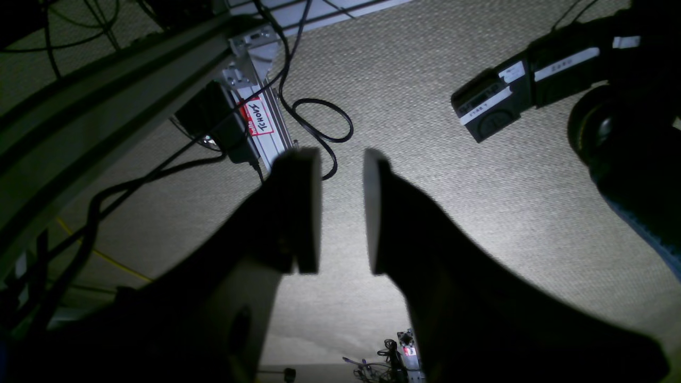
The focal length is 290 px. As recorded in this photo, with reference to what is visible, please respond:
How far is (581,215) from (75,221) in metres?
1.597

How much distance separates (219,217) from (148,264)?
418mm

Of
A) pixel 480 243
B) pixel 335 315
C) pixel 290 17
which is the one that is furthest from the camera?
pixel 335 315

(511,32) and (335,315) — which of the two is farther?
(335,315)

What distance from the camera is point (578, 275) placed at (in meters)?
0.963

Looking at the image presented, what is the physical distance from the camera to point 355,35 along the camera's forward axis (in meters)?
0.556

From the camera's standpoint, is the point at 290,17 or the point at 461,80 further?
the point at 461,80

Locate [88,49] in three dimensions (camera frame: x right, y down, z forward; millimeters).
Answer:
(-657, -369, 746)

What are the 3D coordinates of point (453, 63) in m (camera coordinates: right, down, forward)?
(0.223, -0.255, 0.578)

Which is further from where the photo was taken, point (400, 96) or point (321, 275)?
point (321, 275)

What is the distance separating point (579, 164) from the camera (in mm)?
707

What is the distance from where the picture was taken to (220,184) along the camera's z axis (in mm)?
824

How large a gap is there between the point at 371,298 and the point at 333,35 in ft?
2.992

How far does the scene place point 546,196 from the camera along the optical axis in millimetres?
769

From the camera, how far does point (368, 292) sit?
3.605ft

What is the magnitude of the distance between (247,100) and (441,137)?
433mm

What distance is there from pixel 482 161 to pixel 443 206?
0.159 m

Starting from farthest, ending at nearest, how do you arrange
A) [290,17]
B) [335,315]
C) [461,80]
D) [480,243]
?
1. [335,315]
2. [480,243]
3. [461,80]
4. [290,17]

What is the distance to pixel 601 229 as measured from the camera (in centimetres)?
83.5

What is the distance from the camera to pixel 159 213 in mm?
910

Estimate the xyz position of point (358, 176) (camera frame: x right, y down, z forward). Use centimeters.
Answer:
(4.4, -3.9, 76.1)

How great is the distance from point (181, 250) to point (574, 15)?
1220 mm

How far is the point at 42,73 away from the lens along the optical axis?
2.444ft
